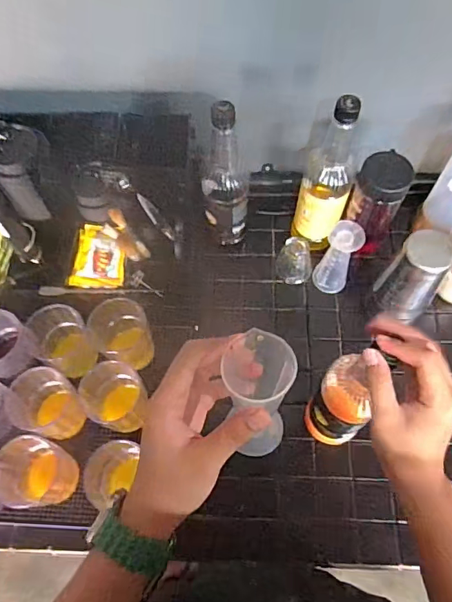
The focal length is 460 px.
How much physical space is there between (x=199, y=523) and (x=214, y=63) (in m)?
0.683

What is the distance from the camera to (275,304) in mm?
764

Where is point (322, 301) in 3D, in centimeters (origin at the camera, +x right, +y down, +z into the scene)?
(15.7, 0.1, 75.6)

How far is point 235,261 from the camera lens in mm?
802

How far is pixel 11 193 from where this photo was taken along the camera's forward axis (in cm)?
63.7

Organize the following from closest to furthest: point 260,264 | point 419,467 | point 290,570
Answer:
point 419,467
point 290,570
point 260,264

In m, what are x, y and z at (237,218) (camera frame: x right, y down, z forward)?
(0.018, -0.130, 0.730)

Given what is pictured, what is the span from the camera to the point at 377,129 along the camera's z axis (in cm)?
77.2

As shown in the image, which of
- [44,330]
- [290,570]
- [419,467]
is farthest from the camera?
[44,330]

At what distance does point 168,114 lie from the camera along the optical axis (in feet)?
2.207

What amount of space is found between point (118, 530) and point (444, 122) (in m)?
0.744

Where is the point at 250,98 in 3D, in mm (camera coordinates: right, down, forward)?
(40, -327, 743)

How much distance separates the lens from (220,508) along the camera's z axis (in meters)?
0.629

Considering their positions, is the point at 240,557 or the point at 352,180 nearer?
the point at 240,557

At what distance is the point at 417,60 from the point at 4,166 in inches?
24.46

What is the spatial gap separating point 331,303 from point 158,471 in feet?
1.572

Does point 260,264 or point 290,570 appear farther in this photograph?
point 260,264

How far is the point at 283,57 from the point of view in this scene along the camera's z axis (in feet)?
2.324

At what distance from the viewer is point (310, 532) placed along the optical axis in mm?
615

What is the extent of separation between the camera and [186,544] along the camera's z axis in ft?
1.959

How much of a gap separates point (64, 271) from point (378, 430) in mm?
508

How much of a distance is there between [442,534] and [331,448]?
0.270 metres

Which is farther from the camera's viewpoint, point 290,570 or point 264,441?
point 290,570
